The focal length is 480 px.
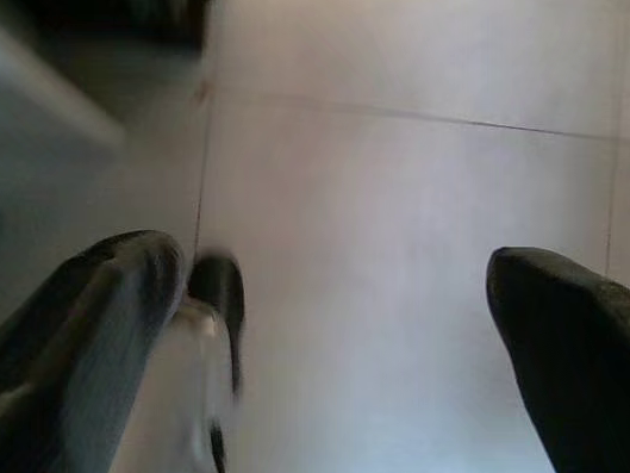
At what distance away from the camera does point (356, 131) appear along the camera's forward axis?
64.4 centimetres

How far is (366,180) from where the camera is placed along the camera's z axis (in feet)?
2.12

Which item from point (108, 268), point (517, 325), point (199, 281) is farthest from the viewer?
point (199, 281)

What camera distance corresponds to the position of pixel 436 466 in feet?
2.20

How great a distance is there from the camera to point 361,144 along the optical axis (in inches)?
25.42

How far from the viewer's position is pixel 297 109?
634 millimetres

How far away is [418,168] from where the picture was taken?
0.66 meters

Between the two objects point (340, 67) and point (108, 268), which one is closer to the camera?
point (108, 268)

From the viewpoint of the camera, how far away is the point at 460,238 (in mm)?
665

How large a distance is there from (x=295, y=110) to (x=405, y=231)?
8.63 inches

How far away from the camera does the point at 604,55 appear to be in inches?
27.17

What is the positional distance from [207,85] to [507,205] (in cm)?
43.9

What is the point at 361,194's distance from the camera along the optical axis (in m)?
0.65

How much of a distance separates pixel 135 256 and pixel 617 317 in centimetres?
7.5

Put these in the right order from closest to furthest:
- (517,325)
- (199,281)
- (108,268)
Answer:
(108,268) → (517,325) → (199,281)

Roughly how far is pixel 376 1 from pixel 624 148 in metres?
0.41

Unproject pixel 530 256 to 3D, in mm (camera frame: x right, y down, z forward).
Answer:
(40, 4, 92)

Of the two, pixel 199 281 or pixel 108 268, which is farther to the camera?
pixel 199 281

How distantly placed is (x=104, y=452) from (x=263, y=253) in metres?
0.56

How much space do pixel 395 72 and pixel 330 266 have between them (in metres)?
0.28

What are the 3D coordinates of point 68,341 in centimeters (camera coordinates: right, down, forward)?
(-3.1, 1.3, 6.0)

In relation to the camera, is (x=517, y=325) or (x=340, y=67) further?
(x=340, y=67)

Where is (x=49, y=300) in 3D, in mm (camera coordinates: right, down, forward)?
(-37, 9, 65)
